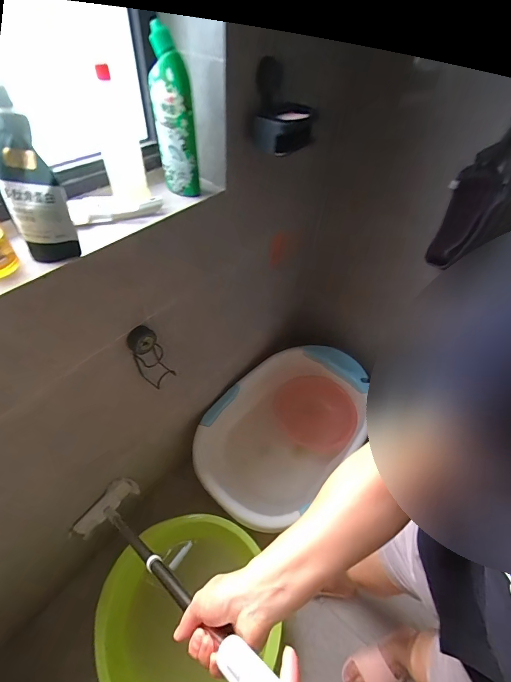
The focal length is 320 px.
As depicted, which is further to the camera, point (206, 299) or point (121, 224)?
point (206, 299)

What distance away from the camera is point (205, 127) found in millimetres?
603

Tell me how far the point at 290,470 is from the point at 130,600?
62.2cm

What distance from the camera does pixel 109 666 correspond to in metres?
0.728

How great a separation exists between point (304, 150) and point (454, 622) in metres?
0.786

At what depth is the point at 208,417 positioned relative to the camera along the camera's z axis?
1190 millimetres

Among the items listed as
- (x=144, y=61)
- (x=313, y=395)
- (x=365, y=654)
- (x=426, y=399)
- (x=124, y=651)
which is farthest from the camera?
(x=313, y=395)

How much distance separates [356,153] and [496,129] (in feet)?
1.264

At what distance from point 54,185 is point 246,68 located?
421 millimetres

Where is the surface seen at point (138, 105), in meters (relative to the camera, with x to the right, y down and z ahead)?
(-0.224, -0.449, 0.617)

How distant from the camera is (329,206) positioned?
92.3 cm

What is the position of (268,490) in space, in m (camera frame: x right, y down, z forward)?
(0.047, 0.531, 1.146)

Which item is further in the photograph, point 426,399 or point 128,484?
point 128,484

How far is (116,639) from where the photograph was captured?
75.4 centimetres

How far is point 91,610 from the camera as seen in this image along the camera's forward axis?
0.974 metres

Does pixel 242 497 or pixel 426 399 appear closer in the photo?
pixel 426 399

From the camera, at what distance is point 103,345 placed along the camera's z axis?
0.627 metres

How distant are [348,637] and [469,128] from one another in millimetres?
1383

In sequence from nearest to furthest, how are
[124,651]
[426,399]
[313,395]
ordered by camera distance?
[426,399]
[124,651]
[313,395]

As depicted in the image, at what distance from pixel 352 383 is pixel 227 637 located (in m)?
1.153

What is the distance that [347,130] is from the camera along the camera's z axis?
60.3cm

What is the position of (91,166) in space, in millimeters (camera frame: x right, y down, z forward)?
(-290, -308, 571)

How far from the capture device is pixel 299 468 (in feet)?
3.990
